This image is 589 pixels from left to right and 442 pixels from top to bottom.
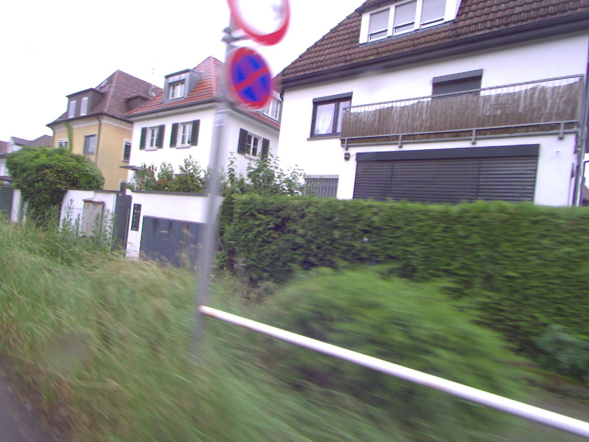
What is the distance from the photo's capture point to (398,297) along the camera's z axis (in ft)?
17.4

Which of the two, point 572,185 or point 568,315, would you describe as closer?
point 568,315

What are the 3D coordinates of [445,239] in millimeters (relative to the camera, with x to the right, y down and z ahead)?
(1981, 240, 4888)

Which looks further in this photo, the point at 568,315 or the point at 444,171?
the point at 444,171

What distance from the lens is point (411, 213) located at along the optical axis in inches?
208

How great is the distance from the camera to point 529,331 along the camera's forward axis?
14.5ft

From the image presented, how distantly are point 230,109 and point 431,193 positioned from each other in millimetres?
8106

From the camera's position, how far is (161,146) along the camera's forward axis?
68.7 feet

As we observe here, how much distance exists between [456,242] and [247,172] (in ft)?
15.9

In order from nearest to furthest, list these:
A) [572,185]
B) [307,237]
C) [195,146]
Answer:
[307,237]
[572,185]
[195,146]

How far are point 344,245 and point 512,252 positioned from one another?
2.26 metres

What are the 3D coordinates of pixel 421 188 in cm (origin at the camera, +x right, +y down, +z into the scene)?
(329, -82, 965)

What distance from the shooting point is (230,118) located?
2.45 metres

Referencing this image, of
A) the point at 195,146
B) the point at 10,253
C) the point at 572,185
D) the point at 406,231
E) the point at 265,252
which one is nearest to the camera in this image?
the point at 10,253

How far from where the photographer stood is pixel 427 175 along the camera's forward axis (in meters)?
9.59

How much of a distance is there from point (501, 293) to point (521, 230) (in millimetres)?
770

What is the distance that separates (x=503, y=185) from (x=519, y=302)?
485 centimetres

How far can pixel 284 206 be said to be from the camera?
6.77 m

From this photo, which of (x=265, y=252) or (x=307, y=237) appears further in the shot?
(x=265, y=252)

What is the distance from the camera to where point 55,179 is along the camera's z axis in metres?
12.9

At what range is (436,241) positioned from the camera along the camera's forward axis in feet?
16.2

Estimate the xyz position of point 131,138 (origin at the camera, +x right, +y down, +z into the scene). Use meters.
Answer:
(-12.74, -6.19, 28.05)

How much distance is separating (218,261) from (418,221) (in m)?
4.46
